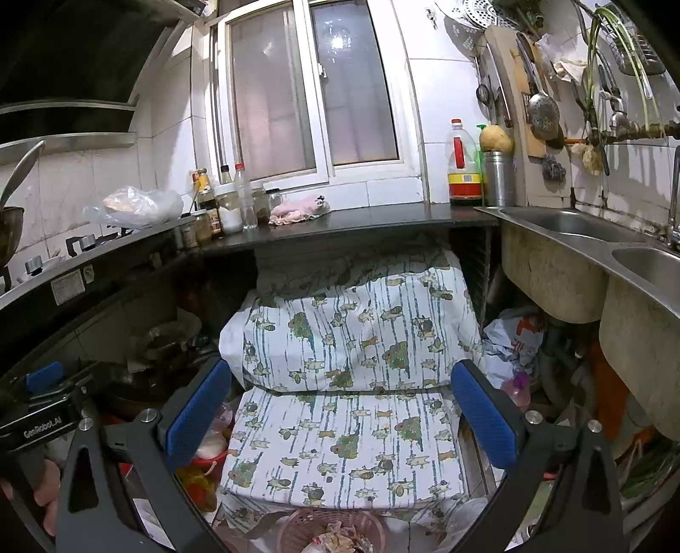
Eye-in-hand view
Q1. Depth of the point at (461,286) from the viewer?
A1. 569 millimeters.

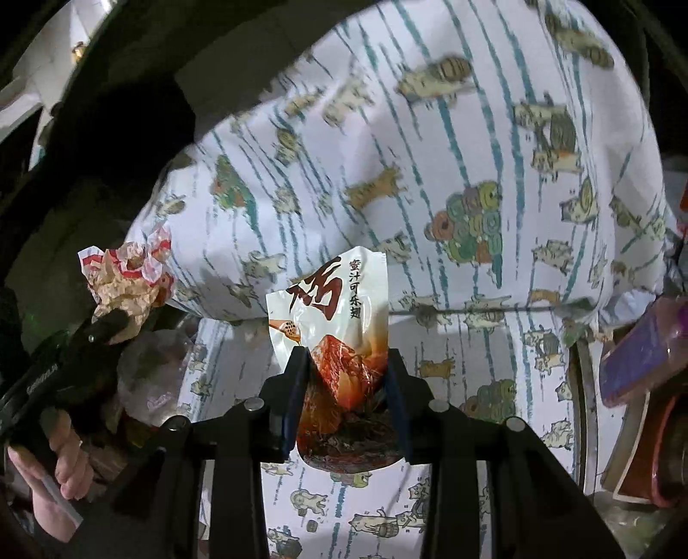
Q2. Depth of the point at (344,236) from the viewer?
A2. 198 millimeters.

